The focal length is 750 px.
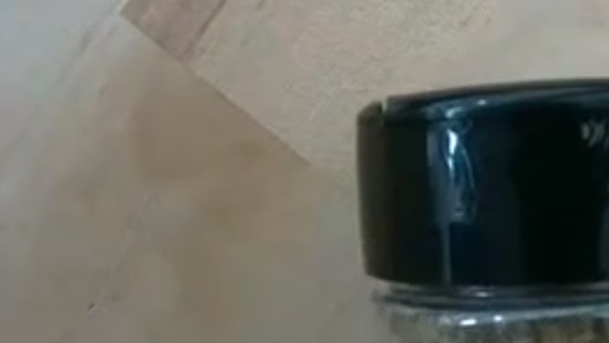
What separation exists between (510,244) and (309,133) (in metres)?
0.054

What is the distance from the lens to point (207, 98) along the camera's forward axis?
12.1 cm

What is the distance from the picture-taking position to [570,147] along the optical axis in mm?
67

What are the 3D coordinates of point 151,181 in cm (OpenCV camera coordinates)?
(-2.3, 0.2, 12.3)

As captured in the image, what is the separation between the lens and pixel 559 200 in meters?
0.067

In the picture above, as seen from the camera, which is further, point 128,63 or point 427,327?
point 128,63

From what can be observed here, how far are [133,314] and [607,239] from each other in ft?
0.265

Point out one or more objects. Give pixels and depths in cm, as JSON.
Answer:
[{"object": "spice jar", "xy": [556, 334], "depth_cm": 6.7}]

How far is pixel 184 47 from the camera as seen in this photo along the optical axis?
122 millimetres

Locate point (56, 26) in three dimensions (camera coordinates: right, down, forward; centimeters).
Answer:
(-3.6, -2.1, 12.5)

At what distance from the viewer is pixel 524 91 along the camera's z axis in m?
0.069

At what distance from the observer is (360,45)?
117 millimetres

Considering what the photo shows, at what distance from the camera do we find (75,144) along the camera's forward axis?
0.411ft

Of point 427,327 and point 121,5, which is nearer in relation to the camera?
point 427,327

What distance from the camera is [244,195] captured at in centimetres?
12.0

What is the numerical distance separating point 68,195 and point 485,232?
0.076 metres
